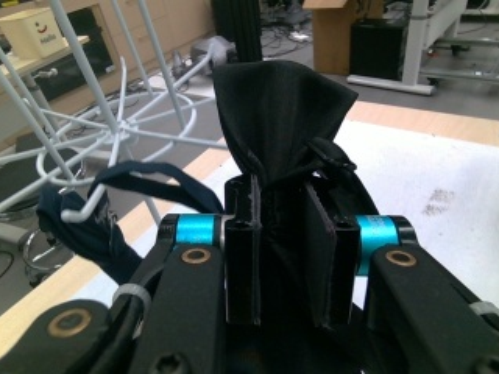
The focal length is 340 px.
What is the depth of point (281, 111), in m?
0.094
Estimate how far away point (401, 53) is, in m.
1.859
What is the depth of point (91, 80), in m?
0.188
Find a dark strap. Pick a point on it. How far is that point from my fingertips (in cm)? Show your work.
Where the fingertips would meet: at (276, 205), depth ~ 11.2 cm
Dark strap: at (191, 194), depth ~ 16.7 cm
Forward = object depth - fingertip depth = 16.7 - 11.2 = 5.5 cm
Right of the fingertips ~ -3.7 cm
Down from the fingertips ~ -0.3 cm
Total distance = sqrt(forward**2 + right**2 + down**2) = sqrt(5.5**2 + (-3.7)**2 + (-0.3)**2) = 6.6 cm
